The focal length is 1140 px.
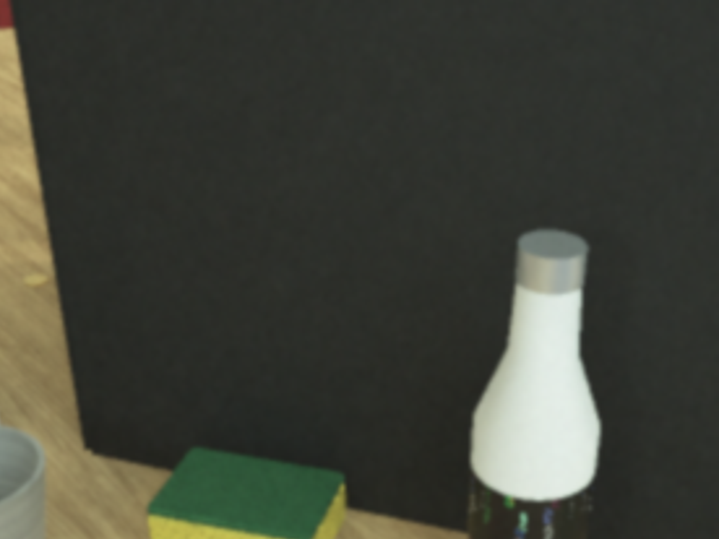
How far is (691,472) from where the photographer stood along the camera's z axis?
0.598 meters

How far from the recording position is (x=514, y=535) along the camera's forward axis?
0.527m

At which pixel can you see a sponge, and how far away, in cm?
[248, 514], 63.7 cm

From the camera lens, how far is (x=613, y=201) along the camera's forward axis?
552mm

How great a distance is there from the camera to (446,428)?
643 mm

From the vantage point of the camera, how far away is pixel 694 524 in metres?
0.611

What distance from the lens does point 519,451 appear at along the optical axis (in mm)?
508
